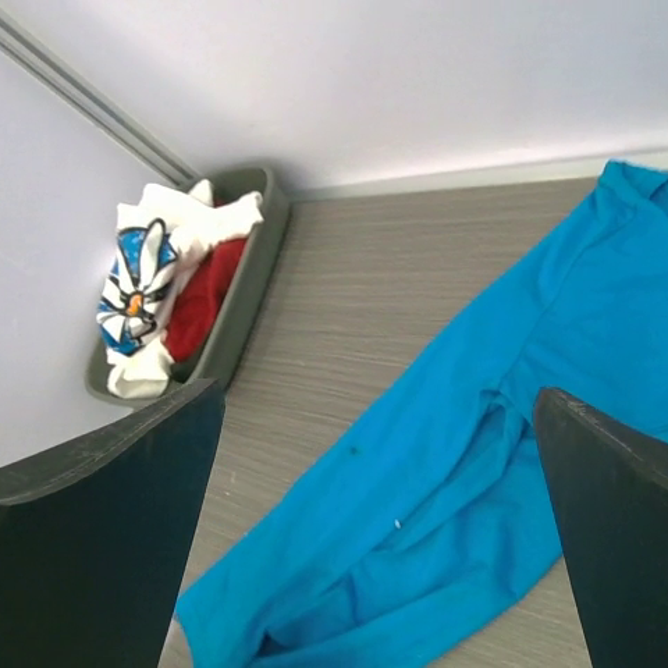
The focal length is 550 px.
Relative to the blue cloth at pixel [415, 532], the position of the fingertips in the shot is higher.
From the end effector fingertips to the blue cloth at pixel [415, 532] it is 334 mm.
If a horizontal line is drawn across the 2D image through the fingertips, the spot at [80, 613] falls below it.
